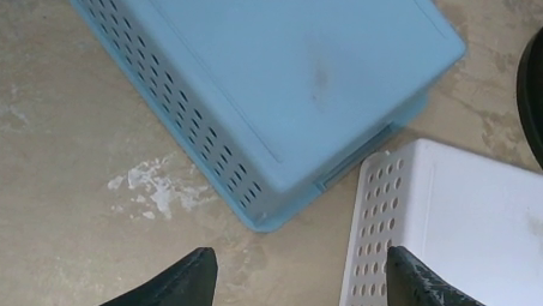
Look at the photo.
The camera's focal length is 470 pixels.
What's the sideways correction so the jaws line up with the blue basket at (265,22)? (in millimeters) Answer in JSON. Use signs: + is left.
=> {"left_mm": 29}
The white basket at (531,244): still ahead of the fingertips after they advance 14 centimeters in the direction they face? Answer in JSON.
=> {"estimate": false}
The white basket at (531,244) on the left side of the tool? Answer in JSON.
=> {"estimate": false}
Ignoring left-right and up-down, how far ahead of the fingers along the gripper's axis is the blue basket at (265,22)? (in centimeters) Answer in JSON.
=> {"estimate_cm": 19.4}
